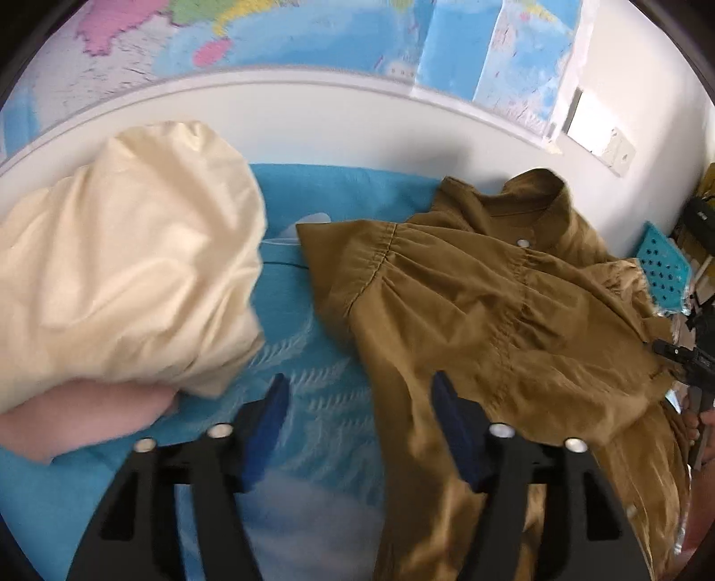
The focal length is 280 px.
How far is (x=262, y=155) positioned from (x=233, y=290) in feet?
0.546

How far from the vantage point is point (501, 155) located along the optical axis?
0.277 m

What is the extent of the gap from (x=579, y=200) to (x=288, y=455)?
57.3 centimetres

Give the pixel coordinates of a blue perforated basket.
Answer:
(662, 268)

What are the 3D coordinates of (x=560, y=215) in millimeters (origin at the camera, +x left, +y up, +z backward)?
(-225, 99, -233)

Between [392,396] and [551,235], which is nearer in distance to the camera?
[392,396]

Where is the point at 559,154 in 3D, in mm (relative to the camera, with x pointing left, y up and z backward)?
(-297, 220, -277)

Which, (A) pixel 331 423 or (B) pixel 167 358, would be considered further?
(A) pixel 331 423

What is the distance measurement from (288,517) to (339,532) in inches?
1.11

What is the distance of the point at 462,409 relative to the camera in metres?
0.083

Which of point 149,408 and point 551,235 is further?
point 551,235

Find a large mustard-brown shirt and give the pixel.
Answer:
(483, 313)

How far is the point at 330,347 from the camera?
0.182m

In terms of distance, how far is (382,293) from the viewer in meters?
0.171

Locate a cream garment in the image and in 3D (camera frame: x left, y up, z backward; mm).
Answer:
(125,268), at (105, 17, -94)

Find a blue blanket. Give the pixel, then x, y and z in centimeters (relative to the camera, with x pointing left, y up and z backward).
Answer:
(313,358), at (2.7, -3.4, -17.5)

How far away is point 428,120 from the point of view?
0.757 feet

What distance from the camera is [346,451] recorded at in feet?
0.464

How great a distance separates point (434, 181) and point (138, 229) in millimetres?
291

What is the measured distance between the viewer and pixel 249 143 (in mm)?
211

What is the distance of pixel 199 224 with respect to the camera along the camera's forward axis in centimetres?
13.3
